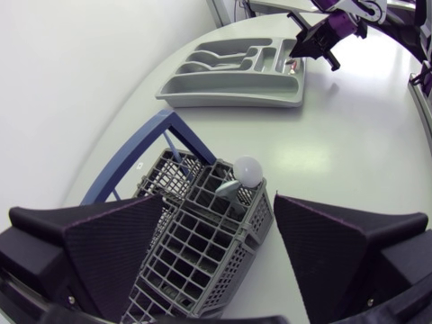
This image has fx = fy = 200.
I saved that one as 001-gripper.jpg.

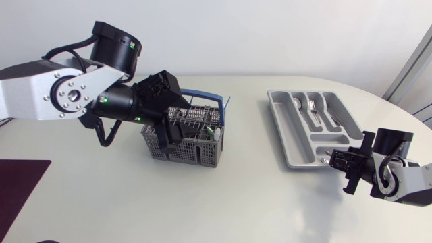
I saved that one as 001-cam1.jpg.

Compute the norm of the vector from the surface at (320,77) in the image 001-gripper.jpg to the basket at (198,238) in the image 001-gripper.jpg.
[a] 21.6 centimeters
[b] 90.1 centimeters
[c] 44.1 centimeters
c
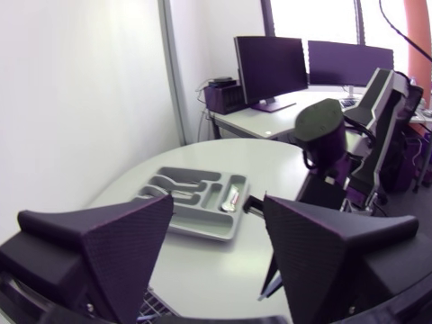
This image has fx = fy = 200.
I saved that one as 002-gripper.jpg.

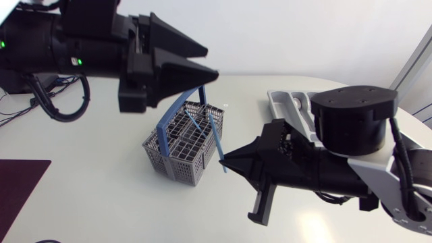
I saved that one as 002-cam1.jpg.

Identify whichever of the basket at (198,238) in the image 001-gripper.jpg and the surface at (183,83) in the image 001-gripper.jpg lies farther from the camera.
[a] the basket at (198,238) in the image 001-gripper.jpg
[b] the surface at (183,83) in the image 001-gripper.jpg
b
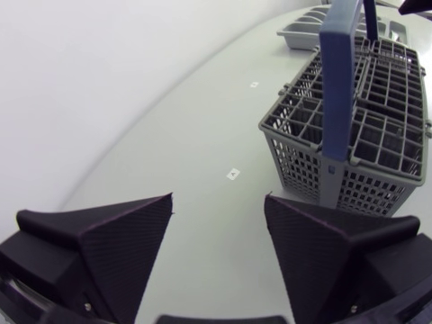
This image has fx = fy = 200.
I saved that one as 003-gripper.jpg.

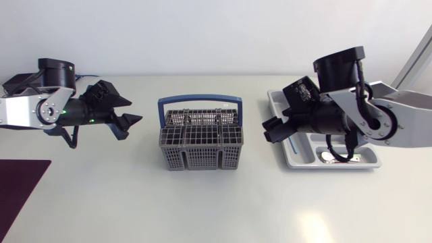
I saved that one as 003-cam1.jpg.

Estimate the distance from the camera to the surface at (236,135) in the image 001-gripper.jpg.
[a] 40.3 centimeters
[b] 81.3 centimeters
a
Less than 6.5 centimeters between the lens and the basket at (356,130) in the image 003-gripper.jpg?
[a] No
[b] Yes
a
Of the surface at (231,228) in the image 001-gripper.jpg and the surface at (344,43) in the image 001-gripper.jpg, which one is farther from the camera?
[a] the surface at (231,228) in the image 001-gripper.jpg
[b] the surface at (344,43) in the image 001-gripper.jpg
b
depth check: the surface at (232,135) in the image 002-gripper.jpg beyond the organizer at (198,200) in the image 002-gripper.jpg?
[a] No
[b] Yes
b
